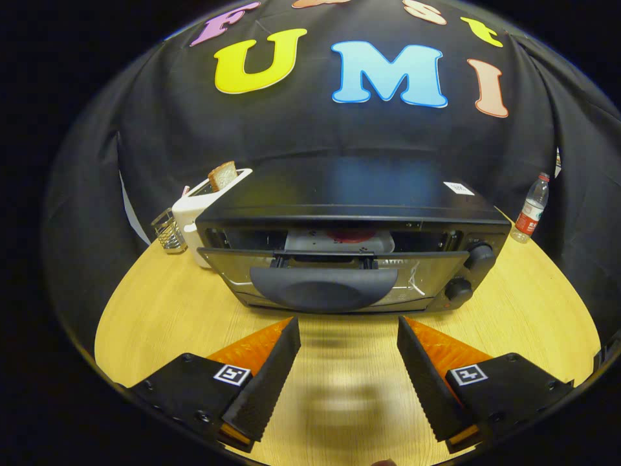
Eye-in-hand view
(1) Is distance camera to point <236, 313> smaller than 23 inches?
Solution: yes
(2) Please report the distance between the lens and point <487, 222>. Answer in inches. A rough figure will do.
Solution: 5 inches
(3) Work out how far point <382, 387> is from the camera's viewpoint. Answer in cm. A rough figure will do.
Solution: 15 centimeters
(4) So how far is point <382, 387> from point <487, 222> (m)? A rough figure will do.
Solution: 0.22 meters
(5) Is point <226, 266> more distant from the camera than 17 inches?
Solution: no
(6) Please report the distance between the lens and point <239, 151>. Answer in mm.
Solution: 618 millimeters
